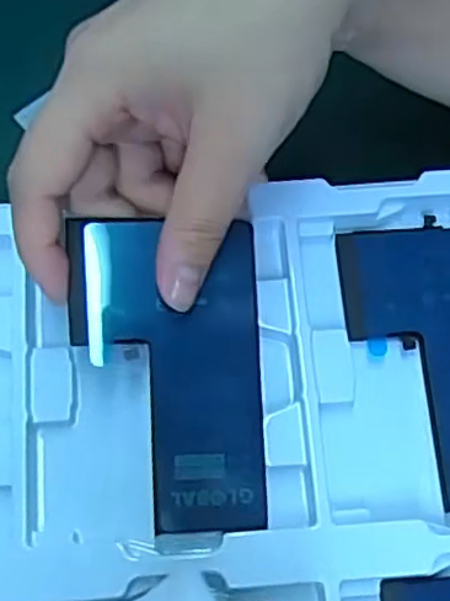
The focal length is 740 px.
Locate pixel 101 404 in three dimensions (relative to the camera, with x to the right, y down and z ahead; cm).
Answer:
(-4.4, 3.7, 26.3)

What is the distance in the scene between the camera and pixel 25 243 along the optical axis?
242 mm

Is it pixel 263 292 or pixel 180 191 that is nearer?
pixel 180 191

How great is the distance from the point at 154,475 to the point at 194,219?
87 millimetres

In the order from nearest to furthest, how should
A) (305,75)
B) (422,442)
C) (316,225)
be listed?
(305,75) < (422,442) < (316,225)

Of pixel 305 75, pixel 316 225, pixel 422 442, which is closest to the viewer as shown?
pixel 305 75

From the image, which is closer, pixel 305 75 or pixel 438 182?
pixel 305 75

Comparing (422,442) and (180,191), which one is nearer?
(180,191)

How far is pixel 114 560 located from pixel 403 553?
3.83 inches

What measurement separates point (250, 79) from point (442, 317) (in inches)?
4.54

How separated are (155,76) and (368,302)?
115mm

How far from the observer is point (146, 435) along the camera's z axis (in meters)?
0.254

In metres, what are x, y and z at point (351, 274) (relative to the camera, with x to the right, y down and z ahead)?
(0.049, -0.010, 0.289)

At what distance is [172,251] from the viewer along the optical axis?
0.250m

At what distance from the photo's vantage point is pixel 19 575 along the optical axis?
0.772ft

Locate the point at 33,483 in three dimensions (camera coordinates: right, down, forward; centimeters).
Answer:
(-6.7, 6.4, 25.3)

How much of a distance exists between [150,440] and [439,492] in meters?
0.105

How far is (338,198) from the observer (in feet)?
0.957

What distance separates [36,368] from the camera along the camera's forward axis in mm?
269

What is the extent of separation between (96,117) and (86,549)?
0.138 meters

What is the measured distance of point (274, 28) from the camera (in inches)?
8.98

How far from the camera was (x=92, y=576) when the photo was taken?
0.774 ft

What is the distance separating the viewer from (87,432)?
26.4 centimetres
